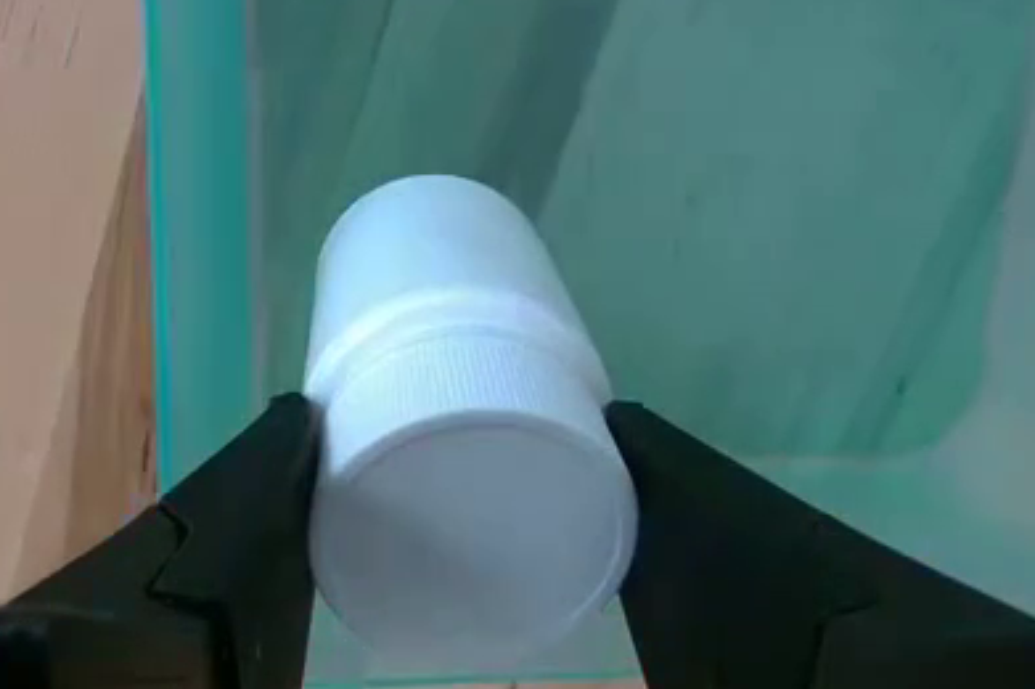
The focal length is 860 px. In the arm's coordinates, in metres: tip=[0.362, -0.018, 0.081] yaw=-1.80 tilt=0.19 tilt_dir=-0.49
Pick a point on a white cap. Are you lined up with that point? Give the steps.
White cap: at (475, 499)
Going straight down, the gripper lands at: (474, 448)
Error right in the image: about -0.002 m
Error up in the image: about 0.001 m
Image right, in the arm's axes = (cos(yaw), sin(yaw)) = (cos(-1.80), sin(-1.80)) = (-0.227, -0.974)
Image up, in the arm's axes = (-sin(yaw), cos(yaw)) = (0.974, -0.227)
Move = error right * image right + error up * image up = -0.002 * (-0.227, -0.974) + 0.001 * (0.974, -0.227) = (0.001, 0.002) m
New position = tip + move = (0.362, -0.018) + (0.001, 0.002) = (0.363, -0.016) m
Distance to move = sqrt(0.001^2 + 0.002^2) = 0.002 m
Lined up (within 0.02 m)? 0.002 < 0.02, so yes
